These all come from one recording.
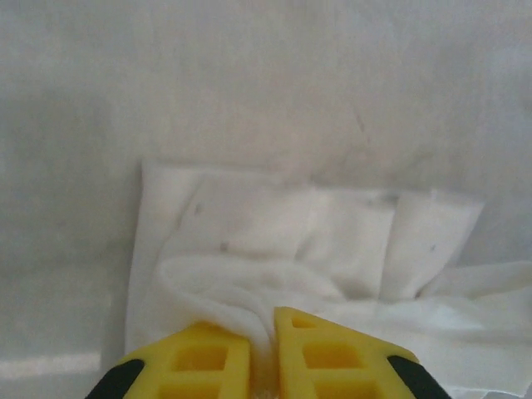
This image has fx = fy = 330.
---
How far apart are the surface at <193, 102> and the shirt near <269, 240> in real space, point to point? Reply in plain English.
6.7 centimetres or so.
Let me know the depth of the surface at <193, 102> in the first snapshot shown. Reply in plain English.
About 12.6 centimetres.
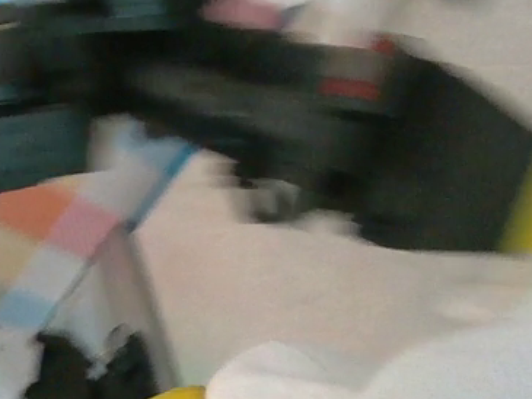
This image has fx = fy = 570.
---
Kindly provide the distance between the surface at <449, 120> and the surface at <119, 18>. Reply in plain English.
They're about 11.6 centimetres apart.
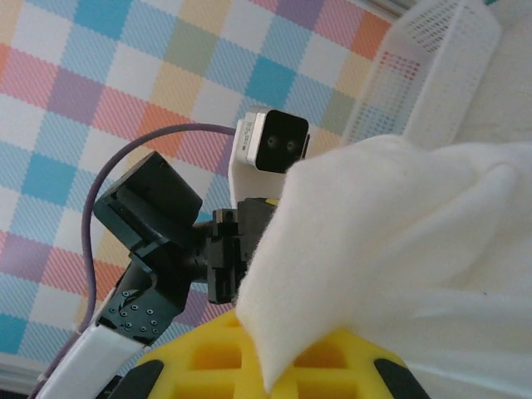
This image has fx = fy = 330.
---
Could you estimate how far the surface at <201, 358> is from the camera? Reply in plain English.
7.1 centimetres, roughly.
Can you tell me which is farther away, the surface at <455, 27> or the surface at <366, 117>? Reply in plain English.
It's the surface at <366, 117>.
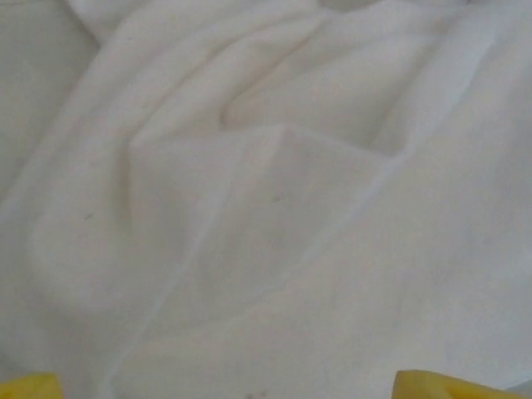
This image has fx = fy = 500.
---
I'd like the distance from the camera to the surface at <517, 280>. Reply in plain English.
I'd estimate 19.0 centimetres.
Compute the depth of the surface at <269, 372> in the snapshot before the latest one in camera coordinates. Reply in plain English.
Roughly 6.2 centimetres.
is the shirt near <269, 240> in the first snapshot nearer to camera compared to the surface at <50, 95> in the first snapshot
no
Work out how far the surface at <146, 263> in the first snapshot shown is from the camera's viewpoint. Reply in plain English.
It's 12.5 centimetres away.
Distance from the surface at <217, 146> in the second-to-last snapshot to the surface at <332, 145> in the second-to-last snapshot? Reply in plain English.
About 25.0 centimetres, straight-line.
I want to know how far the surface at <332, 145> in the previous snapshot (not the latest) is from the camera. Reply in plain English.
71.7 centimetres, roughly.
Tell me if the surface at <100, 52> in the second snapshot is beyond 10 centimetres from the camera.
yes
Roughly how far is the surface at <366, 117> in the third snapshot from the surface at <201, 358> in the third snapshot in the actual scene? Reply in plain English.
Around 70.9 centimetres, point to point.
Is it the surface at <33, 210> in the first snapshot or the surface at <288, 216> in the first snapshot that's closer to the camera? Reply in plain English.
The surface at <33, 210> in the first snapshot.
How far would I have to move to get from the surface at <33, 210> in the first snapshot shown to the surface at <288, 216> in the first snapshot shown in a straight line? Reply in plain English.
Close to 9.9 centimetres.
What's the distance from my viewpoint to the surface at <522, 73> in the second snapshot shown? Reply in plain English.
40.9 centimetres.
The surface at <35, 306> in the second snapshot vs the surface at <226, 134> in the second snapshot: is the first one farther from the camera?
yes
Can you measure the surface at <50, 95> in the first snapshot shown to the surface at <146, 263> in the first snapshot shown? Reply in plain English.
Best guess: 6.6 centimetres.
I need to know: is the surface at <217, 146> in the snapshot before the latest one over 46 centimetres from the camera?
yes
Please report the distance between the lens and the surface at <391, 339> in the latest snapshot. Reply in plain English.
Looks like 17.3 centimetres.
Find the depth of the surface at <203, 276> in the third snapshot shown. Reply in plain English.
About 26.0 centimetres from the camera.
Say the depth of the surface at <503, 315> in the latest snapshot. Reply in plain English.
Around 18.7 centimetres.
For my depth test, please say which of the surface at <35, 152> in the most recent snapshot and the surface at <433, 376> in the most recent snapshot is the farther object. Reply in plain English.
The surface at <35, 152> in the most recent snapshot, I'd say.
